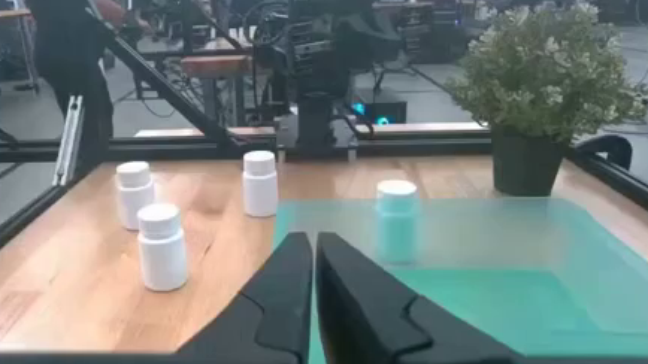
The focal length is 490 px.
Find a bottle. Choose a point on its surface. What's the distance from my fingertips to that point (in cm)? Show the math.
Where the fingertips would meet: at (311, 264), depth ≈ 10.9 cm
Bottle: at (259, 178), depth ≈ 54.9 cm
Ahead = object depth − fingertip depth = 54.9 − 10.9 = 44.0 cm
Right of the fingertips ≈ -1.6 cm
Down from the fingertips ≈ -2.2 cm
Distance = √(ahead² + right² + down²) = √(44.0² + (-1.6)² + (-2.2)²) = 44.1 cm
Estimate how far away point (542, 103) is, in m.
0.491
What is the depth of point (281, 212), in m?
0.426
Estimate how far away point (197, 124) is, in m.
0.755
